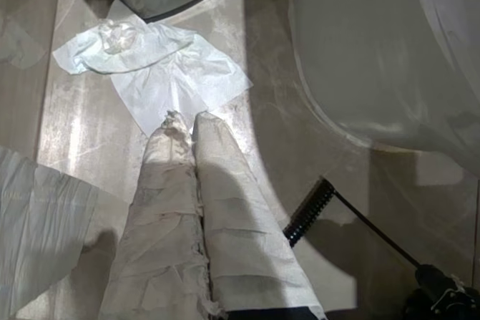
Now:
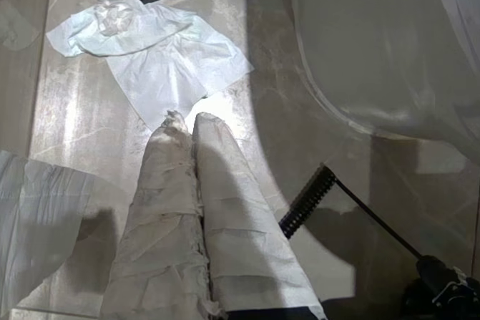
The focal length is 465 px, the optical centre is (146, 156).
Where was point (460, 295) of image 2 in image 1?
[458, 302]
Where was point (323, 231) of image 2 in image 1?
[324, 243]
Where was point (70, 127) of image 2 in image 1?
[75, 142]
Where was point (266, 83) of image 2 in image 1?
[265, 98]
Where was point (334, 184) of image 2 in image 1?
[333, 196]
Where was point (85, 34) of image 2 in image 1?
[90, 52]
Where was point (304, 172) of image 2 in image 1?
[303, 185]
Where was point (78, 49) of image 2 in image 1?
[83, 67]
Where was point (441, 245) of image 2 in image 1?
[440, 257]
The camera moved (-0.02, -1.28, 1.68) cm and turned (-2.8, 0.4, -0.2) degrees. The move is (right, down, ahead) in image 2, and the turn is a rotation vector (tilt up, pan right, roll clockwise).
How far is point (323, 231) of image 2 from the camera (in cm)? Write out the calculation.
Match in image 1: (324, 243)
Lens distortion: small
Without the rotation = (324, 243) rotated by (2.8, -0.4, 0.2) degrees = (319, 220)
Shift in y = 220 - 231 = -11 px
Pixels from centre = 220 - 156 = 64 px
Depth = (focal length * move down - pixels from centre * move ahead) / shift = (465 * (-1.28) - 64 * 1.68) / (-11) = (-595.2 - 107.52) / (-11) = -702.72 / (-11) = 63.9 cm
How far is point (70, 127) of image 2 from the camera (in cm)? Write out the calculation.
Match in image 1: (75, 142)
Lens distortion: small
Without the rotation = (75, 142) rotated by (2.8, -0.4, 0.2) degrees = (72, 119)
Shift in y = 119 - 127 = -8 px, too small to triangulate
Depth by eye ≈ 64.0 cm
